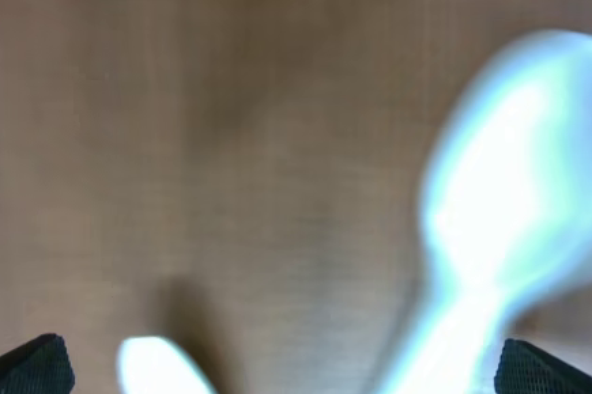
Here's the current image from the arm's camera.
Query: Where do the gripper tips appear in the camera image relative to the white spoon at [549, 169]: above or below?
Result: The gripper tips appear below the white spoon at [549, 169] in the camera image.
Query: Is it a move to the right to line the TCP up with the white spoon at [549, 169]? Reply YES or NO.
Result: YES
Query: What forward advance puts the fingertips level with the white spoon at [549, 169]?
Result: 1.8 cm in the pointing direction.
